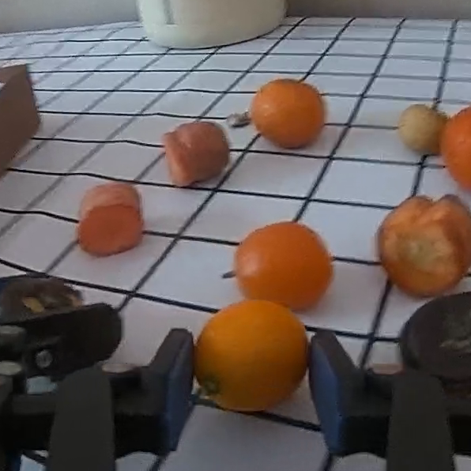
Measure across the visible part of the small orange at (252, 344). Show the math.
True size ≈ 2.8 cm
Edge pixels: (252, 297), (252, 412)
Size in pixels = 412 - 297 = 115 px
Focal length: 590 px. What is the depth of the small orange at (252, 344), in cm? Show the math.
Depth = focal length * true size / size in pixels = 590 * 2.8 / 115 = 14.4 cm
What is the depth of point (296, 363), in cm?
13.6
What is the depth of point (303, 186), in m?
0.285
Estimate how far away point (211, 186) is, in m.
0.296
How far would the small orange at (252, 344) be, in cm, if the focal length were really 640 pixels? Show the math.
Depth = focal length * true size / size in pixels = 640 * 2.8 / 115 = 15.6 cm
